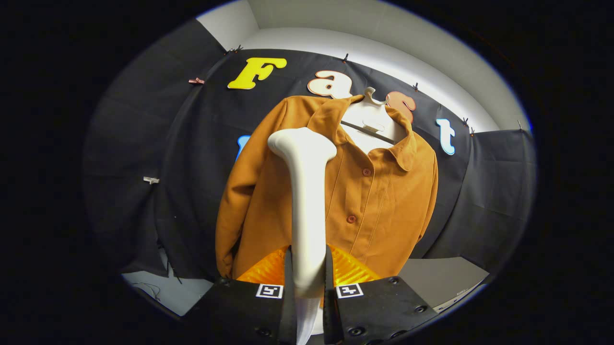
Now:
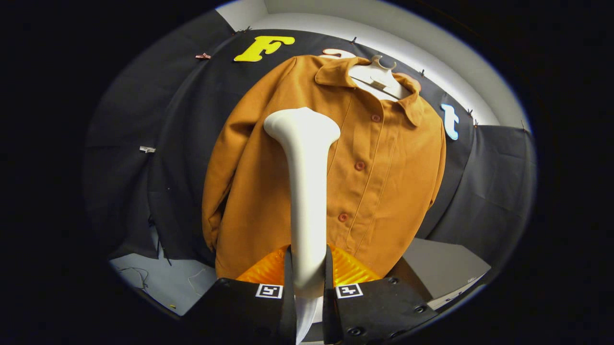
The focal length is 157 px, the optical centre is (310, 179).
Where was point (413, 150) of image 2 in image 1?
[403, 195]
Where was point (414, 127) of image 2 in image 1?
[406, 172]
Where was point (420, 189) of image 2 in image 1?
[409, 229]
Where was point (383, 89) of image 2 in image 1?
[375, 132]
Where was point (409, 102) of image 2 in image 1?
[401, 148]
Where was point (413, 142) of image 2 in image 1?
[404, 188]
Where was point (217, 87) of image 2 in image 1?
[214, 118]
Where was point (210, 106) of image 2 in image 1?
[210, 138]
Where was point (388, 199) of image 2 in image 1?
[377, 242]
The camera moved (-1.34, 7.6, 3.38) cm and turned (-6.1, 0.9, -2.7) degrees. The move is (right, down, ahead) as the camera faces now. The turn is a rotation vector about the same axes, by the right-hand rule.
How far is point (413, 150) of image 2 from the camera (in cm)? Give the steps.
Same point in image 1: (403, 195)
Lens distortion: too large to triangulate
Depth: about 23.6 cm
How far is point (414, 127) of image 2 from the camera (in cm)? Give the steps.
Same point in image 1: (406, 172)
Lens distortion: too large to triangulate
Depth: about 23.3 cm
